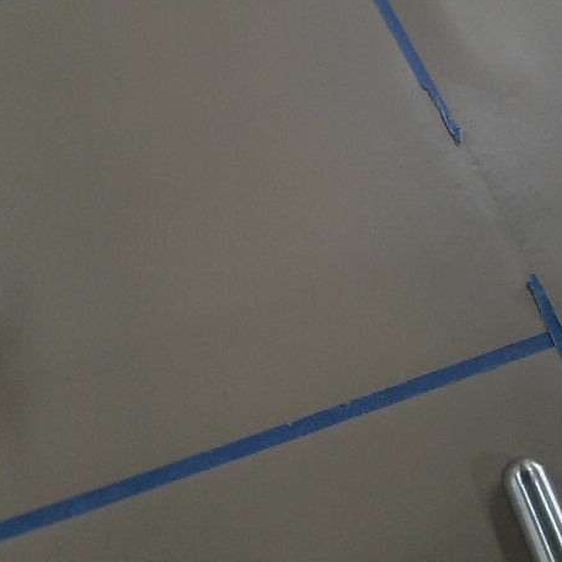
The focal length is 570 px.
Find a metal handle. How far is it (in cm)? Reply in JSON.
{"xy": [526, 482], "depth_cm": 30.8}
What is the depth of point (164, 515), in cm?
30.0
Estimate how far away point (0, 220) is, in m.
0.366
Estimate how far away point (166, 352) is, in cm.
33.5
